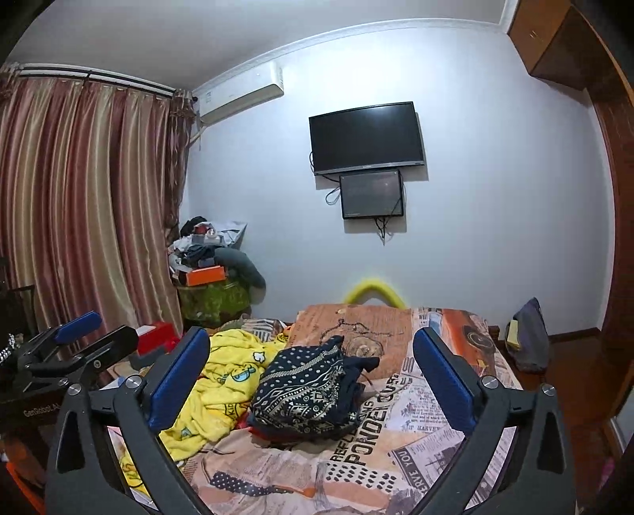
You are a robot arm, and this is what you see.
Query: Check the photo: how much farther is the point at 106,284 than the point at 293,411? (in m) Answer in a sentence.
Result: Depth-wise, the point at 106,284 exceeds the point at 293,411 by 0.94 meters.
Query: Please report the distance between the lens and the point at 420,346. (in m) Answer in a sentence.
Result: The estimated depth of the point at 420,346 from the camera is 0.11 meters.
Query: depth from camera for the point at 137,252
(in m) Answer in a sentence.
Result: The depth of the point at 137,252 is 1.58 meters.
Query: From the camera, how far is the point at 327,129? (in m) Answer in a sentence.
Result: In this image, the depth of the point at 327,129 is roughly 1.49 meters.
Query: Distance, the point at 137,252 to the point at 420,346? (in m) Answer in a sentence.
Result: In the real scene, the point at 137,252 and the point at 420,346 are separated by 2.03 meters, point to point.
